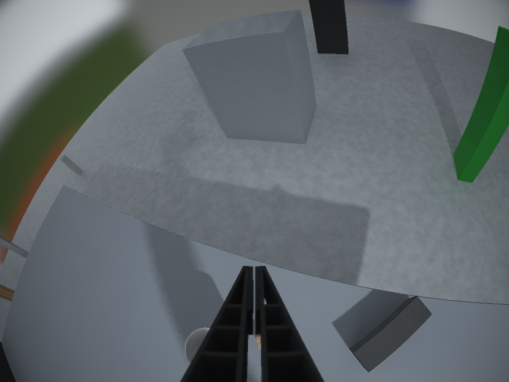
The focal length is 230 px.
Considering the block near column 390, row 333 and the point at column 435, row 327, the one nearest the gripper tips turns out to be the block near column 390, row 333.
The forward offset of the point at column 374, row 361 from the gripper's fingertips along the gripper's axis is 3 inches.
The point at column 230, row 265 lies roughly 13 inches from the fingertips.
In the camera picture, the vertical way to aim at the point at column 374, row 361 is down.
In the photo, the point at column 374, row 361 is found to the right of the gripper.
